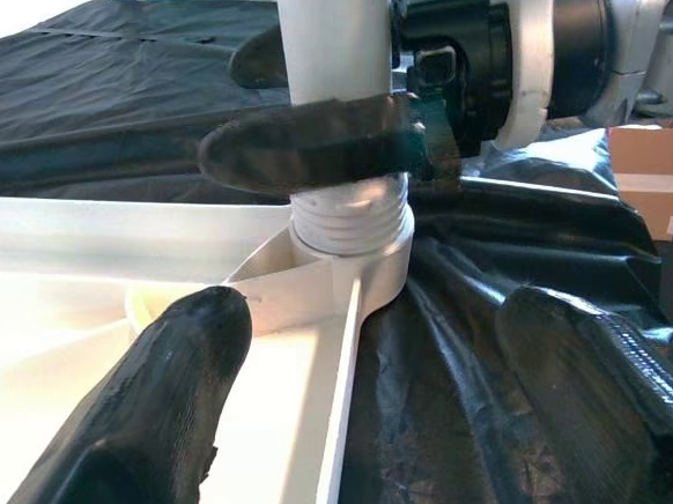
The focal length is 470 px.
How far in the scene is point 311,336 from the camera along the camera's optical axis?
206 millimetres

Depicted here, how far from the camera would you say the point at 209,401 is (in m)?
0.076

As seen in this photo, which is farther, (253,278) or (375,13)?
(253,278)

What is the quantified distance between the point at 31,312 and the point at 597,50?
0.821 ft

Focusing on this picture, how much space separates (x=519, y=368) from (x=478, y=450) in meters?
0.093

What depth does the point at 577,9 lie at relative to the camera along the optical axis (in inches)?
5.36

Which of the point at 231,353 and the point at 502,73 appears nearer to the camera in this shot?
the point at 231,353

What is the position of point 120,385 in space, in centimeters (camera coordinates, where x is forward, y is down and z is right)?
(6.5, 1.9, -3.0)

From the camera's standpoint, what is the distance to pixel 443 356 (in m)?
0.206

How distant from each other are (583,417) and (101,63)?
2.122 ft

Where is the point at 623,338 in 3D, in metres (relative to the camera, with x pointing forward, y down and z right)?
(0.071, 0.013, 0.043)

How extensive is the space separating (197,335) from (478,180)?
21.8cm

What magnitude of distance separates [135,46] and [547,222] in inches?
22.27

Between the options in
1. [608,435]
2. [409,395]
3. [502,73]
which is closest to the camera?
[608,435]

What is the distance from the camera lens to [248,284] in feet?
0.649

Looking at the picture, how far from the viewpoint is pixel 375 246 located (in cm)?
20.8

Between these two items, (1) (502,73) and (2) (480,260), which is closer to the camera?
(1) (502,73)

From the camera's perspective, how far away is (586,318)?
0.247 ft

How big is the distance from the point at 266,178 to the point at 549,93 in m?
0.088

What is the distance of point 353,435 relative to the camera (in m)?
0.180

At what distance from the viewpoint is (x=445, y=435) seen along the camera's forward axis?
17.8cm

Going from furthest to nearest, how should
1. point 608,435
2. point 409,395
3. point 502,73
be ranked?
point 409,395 → point 502,73 → point 608,435

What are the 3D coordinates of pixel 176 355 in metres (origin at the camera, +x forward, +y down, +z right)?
(0.072, 0.016, -0.025)
